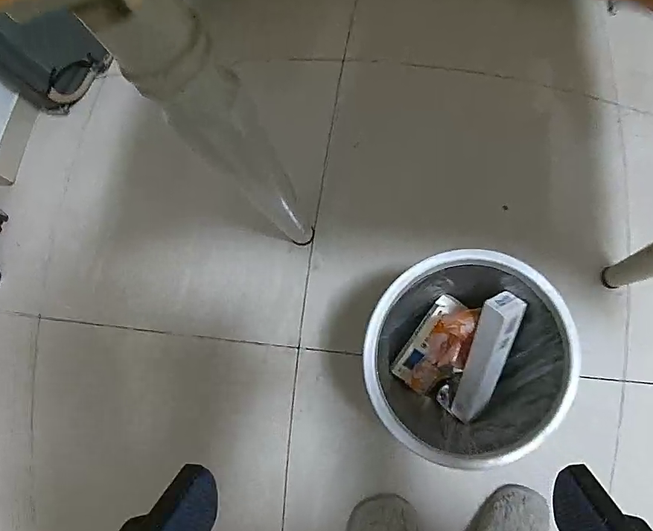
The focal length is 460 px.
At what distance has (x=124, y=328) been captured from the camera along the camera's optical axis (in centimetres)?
63.5

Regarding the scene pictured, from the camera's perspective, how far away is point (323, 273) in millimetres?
605

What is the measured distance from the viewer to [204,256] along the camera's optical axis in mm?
637

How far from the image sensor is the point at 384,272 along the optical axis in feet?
1.940

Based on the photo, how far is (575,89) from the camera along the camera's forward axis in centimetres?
61.3

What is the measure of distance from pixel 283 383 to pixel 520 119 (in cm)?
50.7

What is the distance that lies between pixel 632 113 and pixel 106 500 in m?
1.035

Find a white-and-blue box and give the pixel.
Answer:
[412, 355]

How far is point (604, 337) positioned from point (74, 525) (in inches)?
34.25

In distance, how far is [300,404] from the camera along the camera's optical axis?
574 millimetres

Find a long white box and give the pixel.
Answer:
(488,355)

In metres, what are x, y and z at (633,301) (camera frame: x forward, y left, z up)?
(0.525, -0.416, -0.034)

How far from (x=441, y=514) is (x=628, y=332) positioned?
0.357 m

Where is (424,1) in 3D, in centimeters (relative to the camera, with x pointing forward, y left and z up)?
(68.2, -14.9, 46.2)

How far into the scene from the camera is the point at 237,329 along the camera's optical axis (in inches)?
23.92

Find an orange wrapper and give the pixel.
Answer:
(446,339)

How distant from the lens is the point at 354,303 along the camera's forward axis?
0.590 meters

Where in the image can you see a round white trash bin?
(379,372)
